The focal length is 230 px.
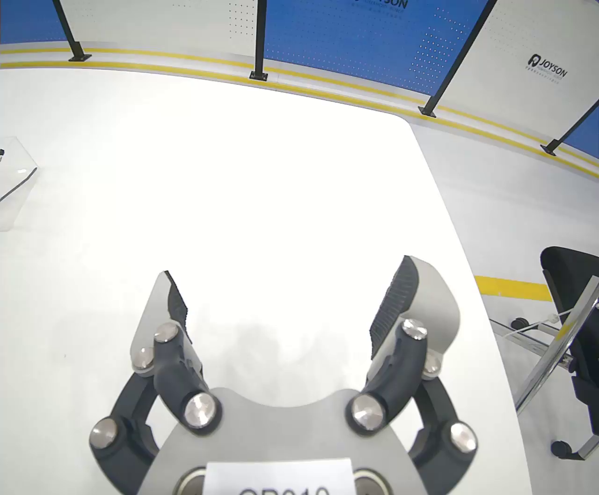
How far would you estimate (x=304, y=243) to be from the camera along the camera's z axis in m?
0.241

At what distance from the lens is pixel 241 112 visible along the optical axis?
0.367 m

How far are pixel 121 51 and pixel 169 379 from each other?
2.647 m

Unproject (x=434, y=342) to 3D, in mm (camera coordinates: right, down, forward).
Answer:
(49, 33, 77)

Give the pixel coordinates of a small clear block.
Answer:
(13, 186)

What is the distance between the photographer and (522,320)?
1072mm

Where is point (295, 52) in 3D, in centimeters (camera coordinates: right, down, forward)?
(1.3, -146.4, 163.0)

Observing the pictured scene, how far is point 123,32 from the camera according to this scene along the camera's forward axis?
60.45 inches

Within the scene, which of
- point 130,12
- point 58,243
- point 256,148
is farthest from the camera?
point 130,12

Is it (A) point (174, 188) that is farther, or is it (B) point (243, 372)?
(A) point (174, 188)

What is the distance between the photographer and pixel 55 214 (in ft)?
0.716

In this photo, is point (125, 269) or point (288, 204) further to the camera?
point (288, 204)

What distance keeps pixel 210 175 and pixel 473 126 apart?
2.537m

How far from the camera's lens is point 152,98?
1.162 feet

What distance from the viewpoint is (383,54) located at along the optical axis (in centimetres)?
159.2

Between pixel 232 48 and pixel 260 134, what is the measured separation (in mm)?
1899

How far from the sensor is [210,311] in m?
0.190

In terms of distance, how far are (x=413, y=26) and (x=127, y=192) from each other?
2142 mm
